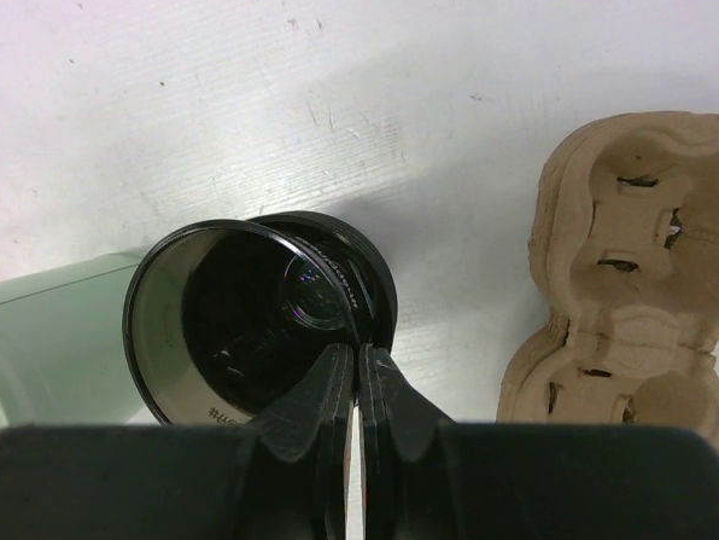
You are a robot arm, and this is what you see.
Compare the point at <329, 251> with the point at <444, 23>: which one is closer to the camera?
the point at <329, 251>
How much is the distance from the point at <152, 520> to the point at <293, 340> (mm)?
217 mm
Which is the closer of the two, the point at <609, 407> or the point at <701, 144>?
the point at <701, 144>
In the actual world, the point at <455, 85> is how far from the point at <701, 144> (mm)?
132 mm
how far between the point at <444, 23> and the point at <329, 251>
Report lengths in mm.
180 mm
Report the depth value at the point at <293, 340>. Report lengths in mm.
243 mm
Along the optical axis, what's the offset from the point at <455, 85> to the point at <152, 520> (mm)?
-254 mm
